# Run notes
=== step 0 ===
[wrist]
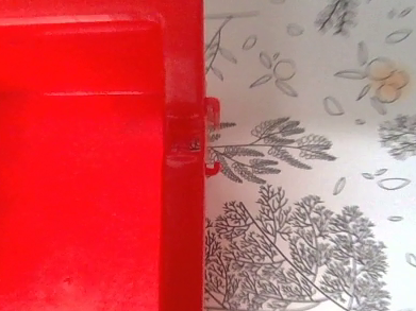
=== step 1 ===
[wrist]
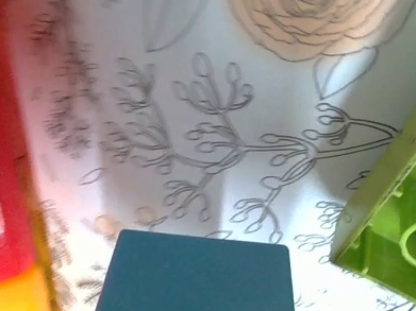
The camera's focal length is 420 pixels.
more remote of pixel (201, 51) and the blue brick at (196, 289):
pixel (201, 51)
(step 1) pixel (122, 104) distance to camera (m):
0.124
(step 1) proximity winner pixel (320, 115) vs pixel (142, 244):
pixel (142, 244)
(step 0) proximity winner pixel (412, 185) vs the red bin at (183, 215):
red bin at (183, 215)
